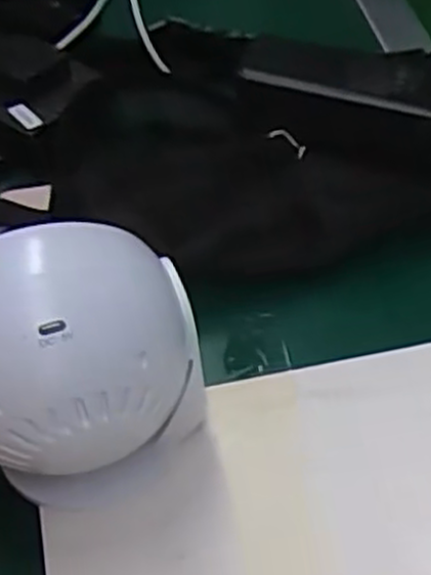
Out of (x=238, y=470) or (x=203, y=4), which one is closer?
(x=238, y=470)

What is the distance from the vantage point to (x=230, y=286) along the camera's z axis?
455 millimetres

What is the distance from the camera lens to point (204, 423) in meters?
0.389

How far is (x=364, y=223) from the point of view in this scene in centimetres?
45.3

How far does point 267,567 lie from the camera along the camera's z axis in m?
0.340

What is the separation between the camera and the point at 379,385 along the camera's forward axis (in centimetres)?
40.5

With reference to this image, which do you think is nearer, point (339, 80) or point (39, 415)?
point (39, 415)

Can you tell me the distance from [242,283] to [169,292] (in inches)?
5.10

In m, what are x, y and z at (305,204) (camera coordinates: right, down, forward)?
(0.052, -0.046, 0.461)

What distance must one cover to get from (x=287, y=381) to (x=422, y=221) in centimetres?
12.3

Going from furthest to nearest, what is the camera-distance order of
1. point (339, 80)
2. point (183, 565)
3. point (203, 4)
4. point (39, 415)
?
1. point (203, 4)
2. point (339, 80)
3. point (183, 565)
4. point (39, 415)

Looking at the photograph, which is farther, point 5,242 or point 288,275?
point 288,275

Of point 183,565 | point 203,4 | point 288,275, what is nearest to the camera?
point 183,565

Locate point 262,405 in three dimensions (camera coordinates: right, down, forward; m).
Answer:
(0.024, 0.061, 0.403)

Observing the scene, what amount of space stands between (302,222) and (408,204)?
0.203ft

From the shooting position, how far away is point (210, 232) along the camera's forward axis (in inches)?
18.51

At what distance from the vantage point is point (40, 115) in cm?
52.9

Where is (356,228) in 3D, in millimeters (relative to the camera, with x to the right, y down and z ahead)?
(80, -32, 453)

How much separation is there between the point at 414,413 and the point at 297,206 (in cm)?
14.1

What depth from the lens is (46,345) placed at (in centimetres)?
29.2

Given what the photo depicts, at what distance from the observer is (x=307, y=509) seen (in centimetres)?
36.4

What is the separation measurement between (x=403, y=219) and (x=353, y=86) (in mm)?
97

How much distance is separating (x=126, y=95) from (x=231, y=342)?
184mm
